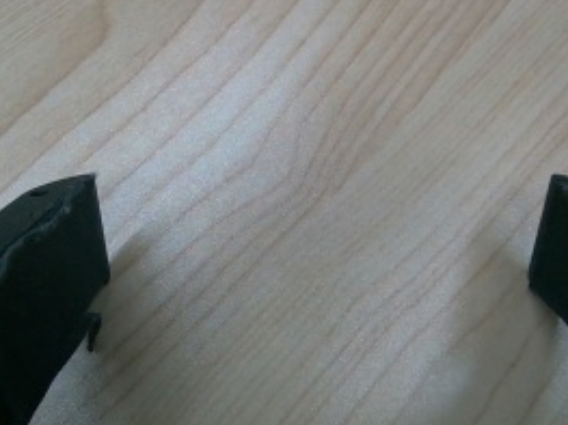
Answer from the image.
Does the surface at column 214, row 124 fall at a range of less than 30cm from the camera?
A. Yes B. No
A
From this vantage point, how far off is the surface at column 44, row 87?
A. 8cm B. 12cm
B
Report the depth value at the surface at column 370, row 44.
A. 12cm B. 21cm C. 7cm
A
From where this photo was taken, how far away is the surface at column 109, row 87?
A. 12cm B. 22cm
A
